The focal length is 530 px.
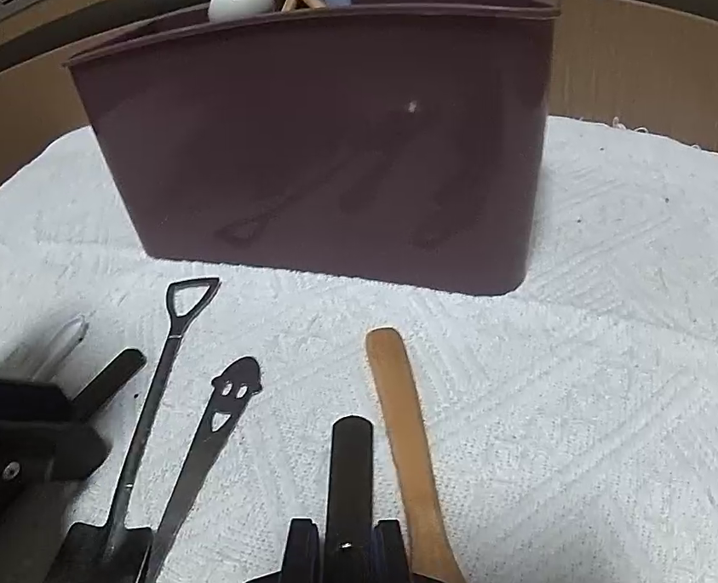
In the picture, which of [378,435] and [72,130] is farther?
[72,130]

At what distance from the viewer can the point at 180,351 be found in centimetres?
18.7

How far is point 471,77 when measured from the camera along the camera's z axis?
5.64 inches

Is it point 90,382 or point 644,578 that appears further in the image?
point 90,382

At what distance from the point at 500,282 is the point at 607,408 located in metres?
0.06

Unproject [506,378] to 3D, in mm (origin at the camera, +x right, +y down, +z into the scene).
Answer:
(47, 27, 162)

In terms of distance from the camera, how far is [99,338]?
201 mm

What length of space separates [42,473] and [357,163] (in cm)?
14.0

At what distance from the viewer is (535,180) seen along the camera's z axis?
0.17 m

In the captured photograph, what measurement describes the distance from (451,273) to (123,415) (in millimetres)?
128

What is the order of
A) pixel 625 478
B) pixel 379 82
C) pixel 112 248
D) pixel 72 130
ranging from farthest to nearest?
pixel 72 130 > pixel 112 248 > pixel 379 82 > pixel 625 478

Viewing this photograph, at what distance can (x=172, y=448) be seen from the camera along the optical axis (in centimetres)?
15.4

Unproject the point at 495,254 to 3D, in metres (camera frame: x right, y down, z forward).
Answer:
(0.048, -0.014, 0.182)

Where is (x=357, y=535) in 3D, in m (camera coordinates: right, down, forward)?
(0.000, 0.060, 0.119)

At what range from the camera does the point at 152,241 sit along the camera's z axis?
0.23m

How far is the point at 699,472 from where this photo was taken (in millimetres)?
126

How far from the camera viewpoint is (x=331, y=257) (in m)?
0.20

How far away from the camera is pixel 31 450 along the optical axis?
123mm

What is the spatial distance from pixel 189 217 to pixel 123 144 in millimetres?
44

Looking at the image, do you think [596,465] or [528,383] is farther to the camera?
[528,383]

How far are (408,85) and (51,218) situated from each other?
26.1cm

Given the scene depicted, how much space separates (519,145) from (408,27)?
0.05 metres

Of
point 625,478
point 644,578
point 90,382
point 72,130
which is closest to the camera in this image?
point 644,578
